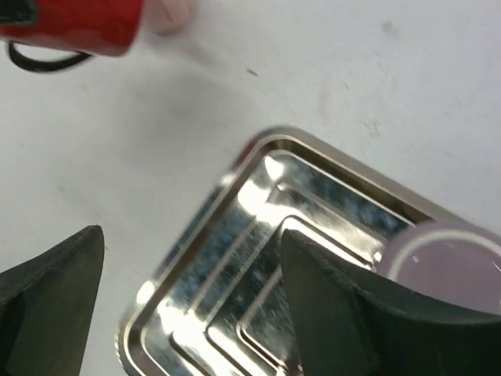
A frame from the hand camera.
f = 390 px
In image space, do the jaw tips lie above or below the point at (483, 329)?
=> Above.
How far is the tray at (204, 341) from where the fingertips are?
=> 211 mm.
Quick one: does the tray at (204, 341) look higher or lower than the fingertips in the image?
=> Lower.
